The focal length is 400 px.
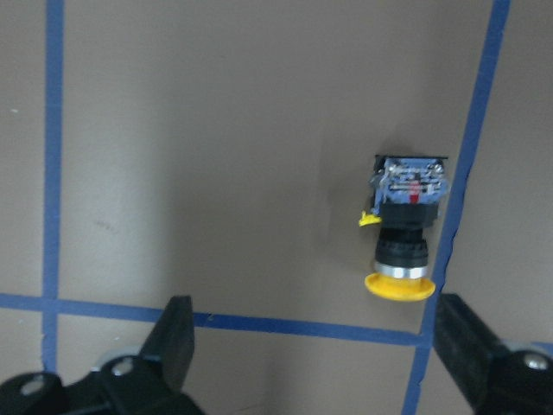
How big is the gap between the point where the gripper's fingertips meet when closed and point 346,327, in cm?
10.9

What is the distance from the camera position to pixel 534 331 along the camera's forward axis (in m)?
0.260

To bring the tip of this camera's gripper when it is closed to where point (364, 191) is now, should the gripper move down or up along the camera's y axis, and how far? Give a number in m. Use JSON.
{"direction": "up", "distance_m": 0.047}

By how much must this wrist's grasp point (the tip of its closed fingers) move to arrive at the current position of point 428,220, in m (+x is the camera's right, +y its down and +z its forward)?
(0.065, -0.031, 0.055)

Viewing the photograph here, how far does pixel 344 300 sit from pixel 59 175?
0.186 metres

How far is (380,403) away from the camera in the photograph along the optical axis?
26.8 centimetres

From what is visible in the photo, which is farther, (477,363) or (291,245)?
(291,245)

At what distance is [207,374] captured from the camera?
262 millimetres

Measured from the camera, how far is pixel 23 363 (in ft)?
0.846

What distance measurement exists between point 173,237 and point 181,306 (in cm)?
11.5

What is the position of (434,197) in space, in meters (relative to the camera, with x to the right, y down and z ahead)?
(0.079, -0.005, 0.212)

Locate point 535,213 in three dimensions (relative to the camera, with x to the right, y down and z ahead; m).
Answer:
(0.153, 0.004, 0.244)

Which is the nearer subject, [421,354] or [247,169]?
[247,169]

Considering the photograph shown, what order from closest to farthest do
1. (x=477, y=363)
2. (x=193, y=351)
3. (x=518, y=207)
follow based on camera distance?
(x=477, y=363)
(x=193, y=351)
(x=518, y=207)

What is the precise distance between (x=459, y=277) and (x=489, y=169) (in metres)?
0.069

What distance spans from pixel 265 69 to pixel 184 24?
0.163ft

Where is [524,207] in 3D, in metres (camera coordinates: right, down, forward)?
(0.145, 0.000, 0.243)

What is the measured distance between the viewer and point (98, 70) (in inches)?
8.76

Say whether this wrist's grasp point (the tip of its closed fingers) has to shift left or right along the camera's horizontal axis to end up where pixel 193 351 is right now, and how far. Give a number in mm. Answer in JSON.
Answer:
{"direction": "left", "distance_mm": 44}

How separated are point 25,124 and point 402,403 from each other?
0.950ft

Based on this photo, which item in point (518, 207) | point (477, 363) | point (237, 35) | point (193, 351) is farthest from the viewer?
point (518, 207)

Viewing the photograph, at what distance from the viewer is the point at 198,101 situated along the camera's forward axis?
227 millimetres

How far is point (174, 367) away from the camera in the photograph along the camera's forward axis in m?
0.121

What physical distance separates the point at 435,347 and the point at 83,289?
20.6cm

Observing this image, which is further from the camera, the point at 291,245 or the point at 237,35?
the point at 291,245

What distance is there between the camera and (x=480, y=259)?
0.250 meters

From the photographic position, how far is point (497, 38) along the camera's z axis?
223 mm
